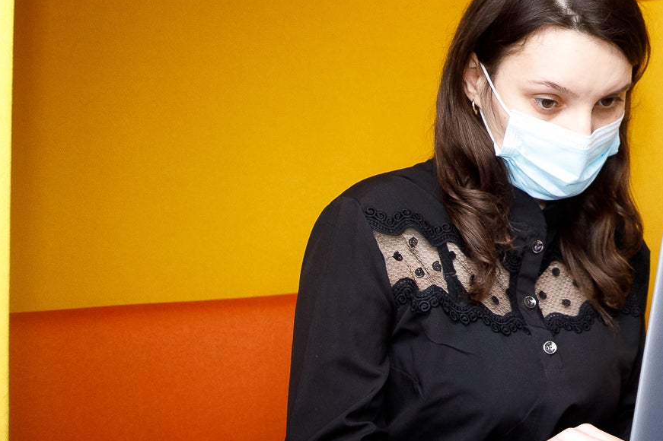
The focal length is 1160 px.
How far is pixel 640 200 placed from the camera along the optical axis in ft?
6.53

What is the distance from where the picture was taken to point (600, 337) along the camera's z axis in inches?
59.2

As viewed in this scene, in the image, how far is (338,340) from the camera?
1.34 m

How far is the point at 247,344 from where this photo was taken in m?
1.75

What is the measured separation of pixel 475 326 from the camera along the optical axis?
142 centimetres

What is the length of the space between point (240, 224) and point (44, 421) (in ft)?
1.41

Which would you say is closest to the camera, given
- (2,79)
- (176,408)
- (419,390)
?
(2,79)

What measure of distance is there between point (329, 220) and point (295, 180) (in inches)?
19.3

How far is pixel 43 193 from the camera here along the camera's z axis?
1.69m

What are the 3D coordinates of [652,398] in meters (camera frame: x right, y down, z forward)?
(0.23, 0.13, 0.81)

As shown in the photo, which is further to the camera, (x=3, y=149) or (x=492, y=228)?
(x=492, y=228)

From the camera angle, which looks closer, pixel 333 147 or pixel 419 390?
pixel 419 390

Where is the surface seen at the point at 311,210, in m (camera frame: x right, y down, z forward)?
(-0.03, -0.02, 1.94)

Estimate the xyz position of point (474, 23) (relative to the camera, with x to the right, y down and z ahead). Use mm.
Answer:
(192, -266, 1532)

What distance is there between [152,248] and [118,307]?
0.45 feet

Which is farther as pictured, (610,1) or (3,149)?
(610,1)

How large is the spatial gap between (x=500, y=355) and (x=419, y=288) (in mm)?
129

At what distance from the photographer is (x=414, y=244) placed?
143 cm

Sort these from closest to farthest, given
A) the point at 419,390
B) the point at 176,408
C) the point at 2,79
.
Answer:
the point at 2,79, the point at 419,390, the point at 176,408

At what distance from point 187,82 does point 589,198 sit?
0.64 meters

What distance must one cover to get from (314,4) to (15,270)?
0.64 m

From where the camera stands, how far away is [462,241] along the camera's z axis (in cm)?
146

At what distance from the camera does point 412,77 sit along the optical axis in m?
2.06
